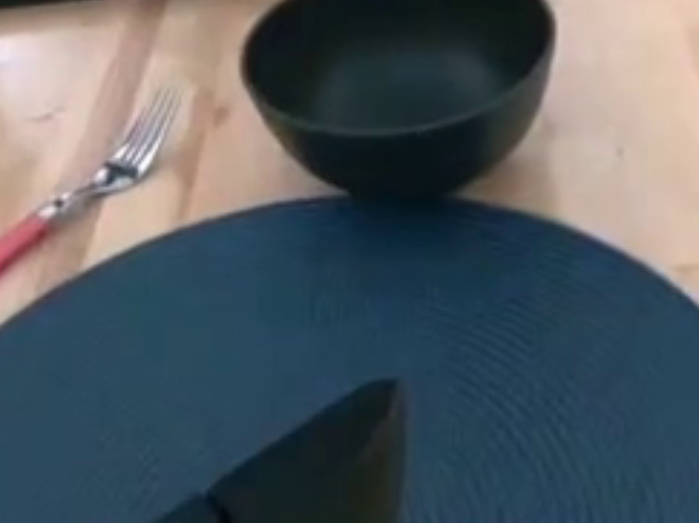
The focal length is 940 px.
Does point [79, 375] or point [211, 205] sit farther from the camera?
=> point [211, 205]
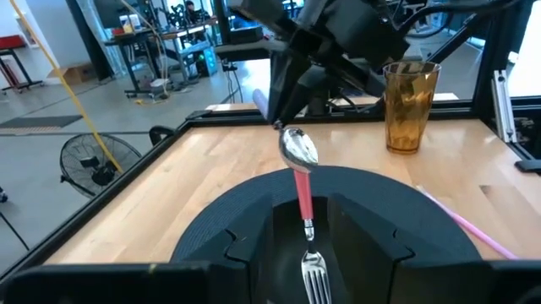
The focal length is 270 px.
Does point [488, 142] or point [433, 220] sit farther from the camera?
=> point [488, 142]
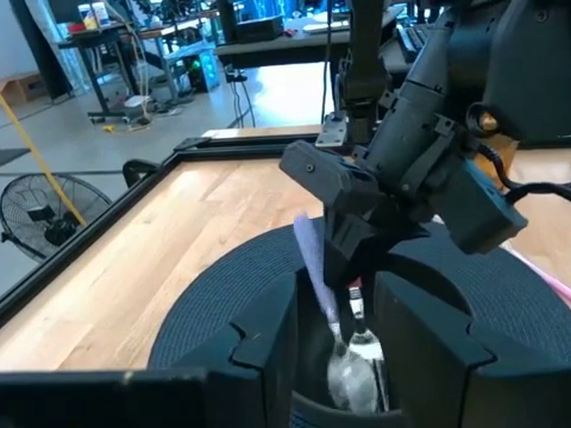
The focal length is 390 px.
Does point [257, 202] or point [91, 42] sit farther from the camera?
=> point [91, 42]
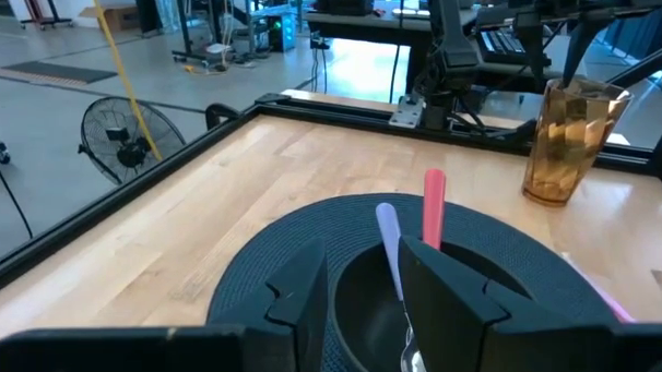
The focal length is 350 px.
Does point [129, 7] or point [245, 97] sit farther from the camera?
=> point [129, 7]
